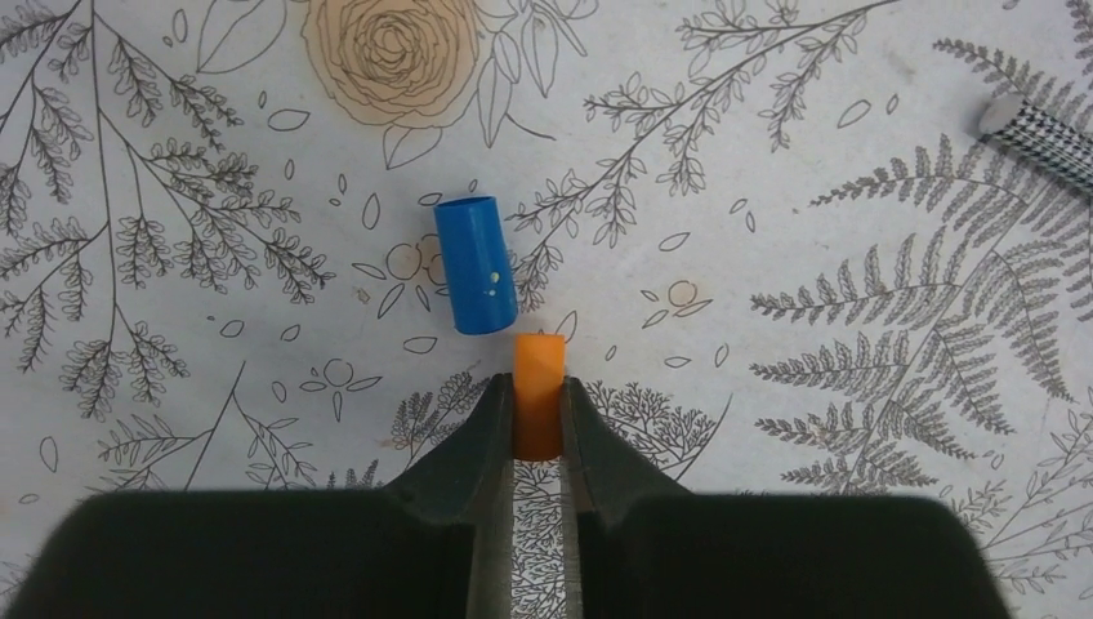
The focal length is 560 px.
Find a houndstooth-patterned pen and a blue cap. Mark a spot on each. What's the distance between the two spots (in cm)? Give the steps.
Houndstooth-patterned pen: at (1015, 121), depth ≈ 13.0 cm
Blue cap: at (468, 222), depth ≈ 12.6 cm
Gap in the image plane ≈ 13.1 cm
Depth gap = 13.0 - 12.6 = 0.4 cm
Straight-line distance = √(gap in the image plane² + depth gap²) = √(13.1² + 0.4²) = 13.1 cm
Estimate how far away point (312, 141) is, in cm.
13.0
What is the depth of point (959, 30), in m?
0.126
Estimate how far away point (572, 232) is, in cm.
13.9
